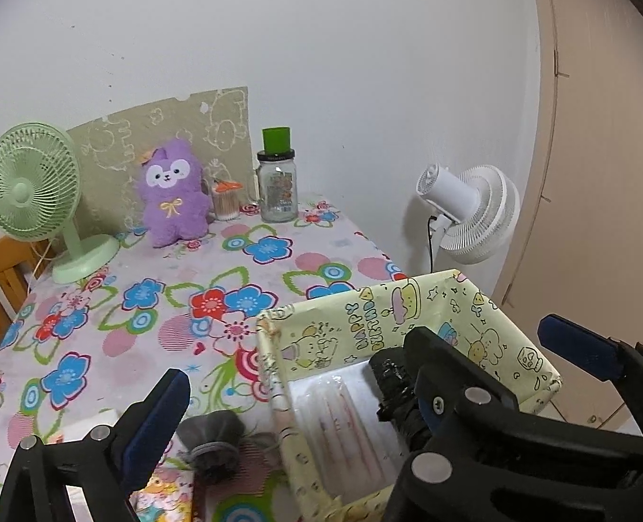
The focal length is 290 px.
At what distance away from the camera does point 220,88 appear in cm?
52.7

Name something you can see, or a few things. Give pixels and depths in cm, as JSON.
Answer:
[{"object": "jar", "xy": [277, 187], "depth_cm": 54.1}]

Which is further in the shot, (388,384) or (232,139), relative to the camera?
(232,139)

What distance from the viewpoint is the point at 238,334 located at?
32.2 centimetres

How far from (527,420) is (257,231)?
53.8 cm

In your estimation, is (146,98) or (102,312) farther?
(146,98)

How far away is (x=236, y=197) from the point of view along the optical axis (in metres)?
0.591

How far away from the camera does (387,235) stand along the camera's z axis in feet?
2.922

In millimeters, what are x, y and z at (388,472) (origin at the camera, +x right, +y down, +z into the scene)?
(57, 164, 182)

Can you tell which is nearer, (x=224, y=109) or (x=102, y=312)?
(x=102, y=312)

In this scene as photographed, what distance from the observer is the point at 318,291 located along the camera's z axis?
1.294 feet

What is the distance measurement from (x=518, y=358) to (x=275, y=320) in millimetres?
199

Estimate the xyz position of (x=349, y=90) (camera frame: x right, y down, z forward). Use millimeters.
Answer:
(72, -419, 626)

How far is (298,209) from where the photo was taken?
0.645m

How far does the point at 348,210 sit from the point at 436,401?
0.747 metres

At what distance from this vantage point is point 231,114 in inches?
22.32

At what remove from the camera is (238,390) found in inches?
10.14

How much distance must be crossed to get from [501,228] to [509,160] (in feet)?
1.738
